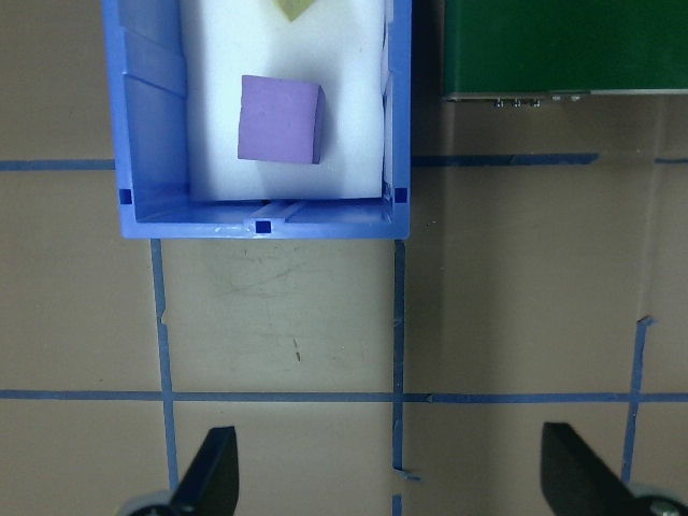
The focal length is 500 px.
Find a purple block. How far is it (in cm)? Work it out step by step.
Pixel: (281, 120)
Edges: (277, 161), (283, 80)
Size in the image = sqrt((283 - 277)**2 + (161 - 80)**2) = 81 px
Physical size ~ 6.1 cm
Distance = focal length * physical size / size in the image = 500 * 6.1 / 81 = 37.7 cm
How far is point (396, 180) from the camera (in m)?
0.340
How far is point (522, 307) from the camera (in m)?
0.492
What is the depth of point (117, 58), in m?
0.336
